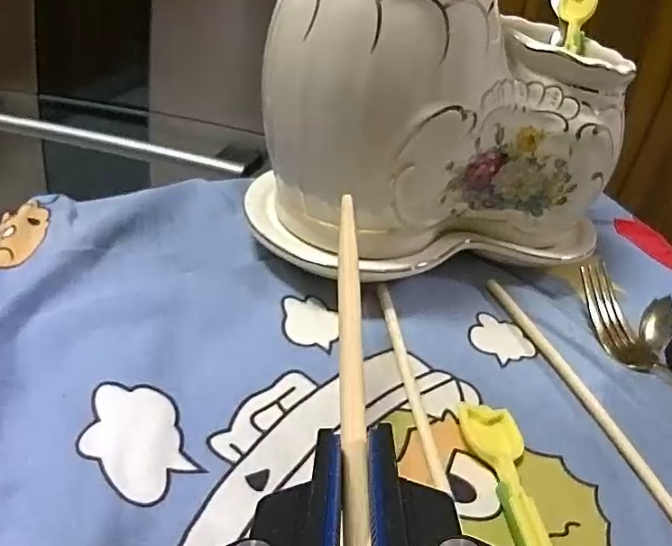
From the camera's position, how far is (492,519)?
15.9cm

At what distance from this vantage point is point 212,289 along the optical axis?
0.750ft

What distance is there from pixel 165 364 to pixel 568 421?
0.154m

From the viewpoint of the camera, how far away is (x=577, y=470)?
0.178m

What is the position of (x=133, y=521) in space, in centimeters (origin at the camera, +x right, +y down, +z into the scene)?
(-5.9, 7.1, 14.1)

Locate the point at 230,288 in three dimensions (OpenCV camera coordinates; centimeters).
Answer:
(-4.4, 0.6, 23.2)

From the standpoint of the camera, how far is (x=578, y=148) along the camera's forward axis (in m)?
0.218

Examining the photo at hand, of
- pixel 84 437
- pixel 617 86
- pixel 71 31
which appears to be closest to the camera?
pixel 84 437

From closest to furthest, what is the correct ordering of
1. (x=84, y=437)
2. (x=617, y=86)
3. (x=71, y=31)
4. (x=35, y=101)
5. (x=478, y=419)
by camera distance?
(x=84, y=437) < (x=478, y=419) < (x=617, y=86) < (x=71, y=31) < (x=35, y=101)

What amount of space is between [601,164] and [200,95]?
1.517ft

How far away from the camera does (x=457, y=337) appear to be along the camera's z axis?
23.2cm

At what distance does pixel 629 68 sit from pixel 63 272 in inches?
10.21

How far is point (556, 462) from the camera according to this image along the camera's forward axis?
181 millimetres

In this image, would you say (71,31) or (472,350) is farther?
(71,31)

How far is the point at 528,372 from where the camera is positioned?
218 mm

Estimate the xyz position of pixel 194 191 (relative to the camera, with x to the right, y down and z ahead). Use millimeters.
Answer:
(-75, -44, 286)

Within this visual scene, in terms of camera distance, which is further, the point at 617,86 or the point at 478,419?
the point at 617,86

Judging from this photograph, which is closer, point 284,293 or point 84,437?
point 84,437

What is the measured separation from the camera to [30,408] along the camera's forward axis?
0.533 feet

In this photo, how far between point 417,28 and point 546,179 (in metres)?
0.094

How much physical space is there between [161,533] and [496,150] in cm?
18.6

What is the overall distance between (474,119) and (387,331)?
9.3cm

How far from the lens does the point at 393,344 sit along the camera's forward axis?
0.721 ft
